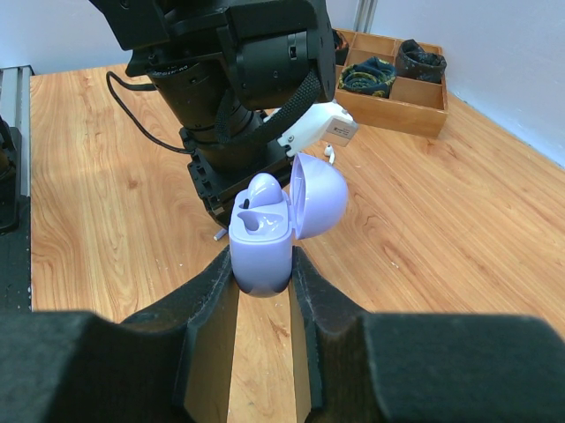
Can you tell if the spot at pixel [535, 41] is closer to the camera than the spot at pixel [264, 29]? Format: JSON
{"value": false}
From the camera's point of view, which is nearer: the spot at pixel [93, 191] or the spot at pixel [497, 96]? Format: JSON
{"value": "spot at pixel [93, 191]"}
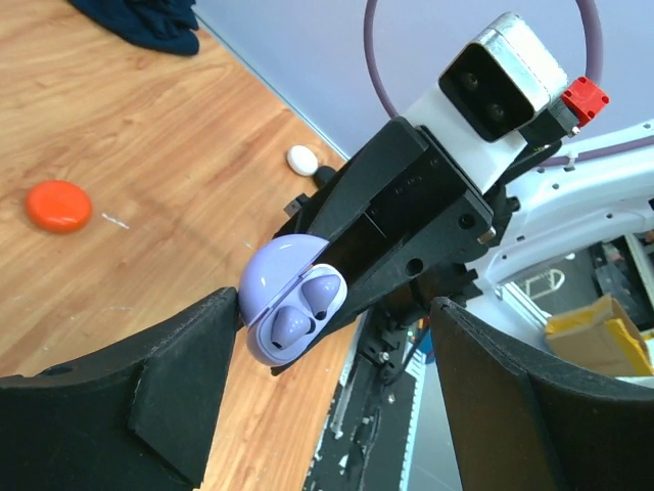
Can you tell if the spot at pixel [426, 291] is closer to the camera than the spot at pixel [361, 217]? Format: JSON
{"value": false}
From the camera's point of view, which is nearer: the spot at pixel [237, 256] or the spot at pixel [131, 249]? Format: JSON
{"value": "spot at pixel [131, 249]"}
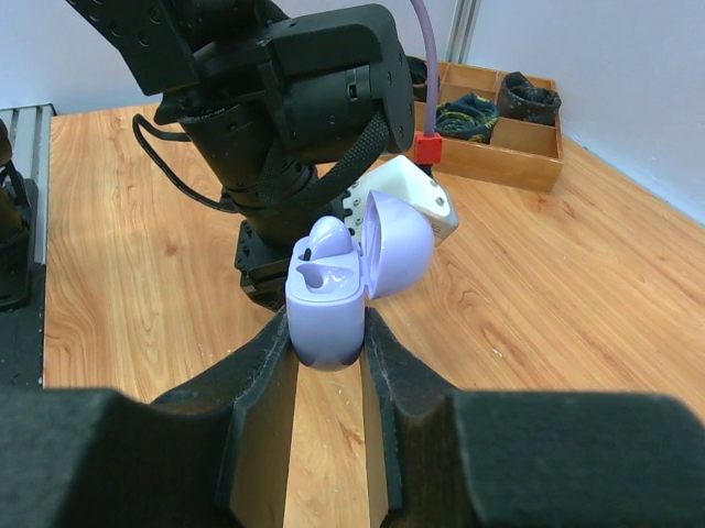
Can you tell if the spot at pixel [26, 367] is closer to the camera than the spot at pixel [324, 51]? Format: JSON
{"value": false}
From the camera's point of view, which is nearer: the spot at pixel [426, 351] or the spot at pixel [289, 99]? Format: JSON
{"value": "spot at pixel [289, 99]"}
